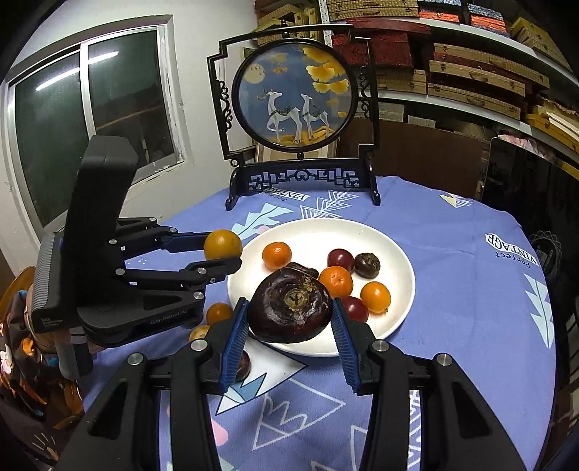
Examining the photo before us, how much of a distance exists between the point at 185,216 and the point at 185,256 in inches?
7.49

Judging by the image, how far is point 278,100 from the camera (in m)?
0.455

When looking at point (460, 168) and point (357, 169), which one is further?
point (460, 168)

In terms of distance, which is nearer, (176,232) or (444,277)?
(176,232)

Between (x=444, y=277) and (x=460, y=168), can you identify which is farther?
(x=460, y=168)

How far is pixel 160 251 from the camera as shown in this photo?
1.405 ft

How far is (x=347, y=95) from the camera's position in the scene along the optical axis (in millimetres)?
424

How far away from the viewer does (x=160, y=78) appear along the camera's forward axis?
3.072 ft

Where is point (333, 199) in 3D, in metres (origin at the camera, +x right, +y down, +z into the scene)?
(0.106, -0.117, 0.543)

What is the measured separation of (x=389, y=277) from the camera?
0.975 feet

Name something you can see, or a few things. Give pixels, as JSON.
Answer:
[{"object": "dark brown glossy water chestnut", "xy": [290, 311]}]

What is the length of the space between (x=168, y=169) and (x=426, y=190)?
1.415 metres

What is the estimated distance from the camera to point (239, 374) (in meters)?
0.204

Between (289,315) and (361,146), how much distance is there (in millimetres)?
513

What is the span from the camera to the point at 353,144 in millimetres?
1174

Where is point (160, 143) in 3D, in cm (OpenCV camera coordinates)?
(-85.6, -67.9, 117.1)

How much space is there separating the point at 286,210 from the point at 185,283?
39.3cm

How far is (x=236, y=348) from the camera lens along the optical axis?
8.4 centimetres
